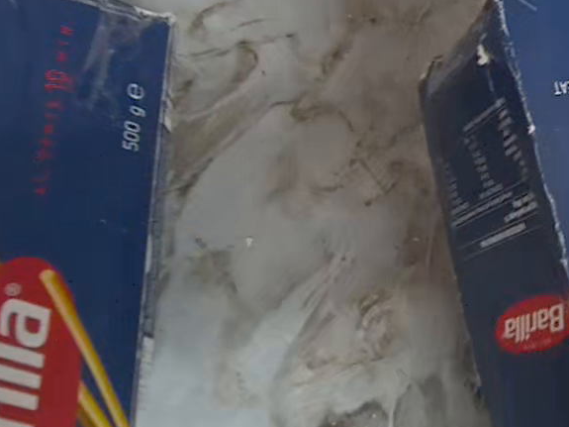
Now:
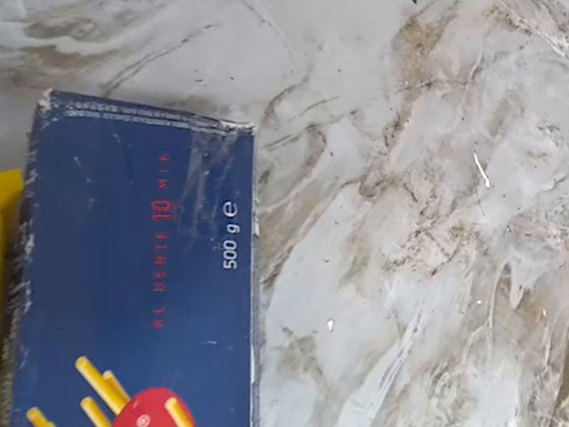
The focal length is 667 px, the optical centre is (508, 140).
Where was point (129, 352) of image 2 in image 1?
[3, 217]
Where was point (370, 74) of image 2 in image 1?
[311, 1]
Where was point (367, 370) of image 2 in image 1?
[287, 292]
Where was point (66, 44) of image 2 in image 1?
out of view
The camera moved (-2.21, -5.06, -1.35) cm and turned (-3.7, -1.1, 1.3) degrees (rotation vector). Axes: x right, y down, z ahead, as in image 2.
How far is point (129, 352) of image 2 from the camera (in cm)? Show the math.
Same point in image 1: (3, 217)
Lens distortion: small, but non-square pixels can throw off triangulation
Estimated depth ≈ 20.9 cm
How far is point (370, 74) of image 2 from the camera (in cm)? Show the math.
Same point in image 1: (311, 1)
Lens distortion: small, but non-square pixels can throw off triangulation
Estimated depth ≈ 33.1 cm
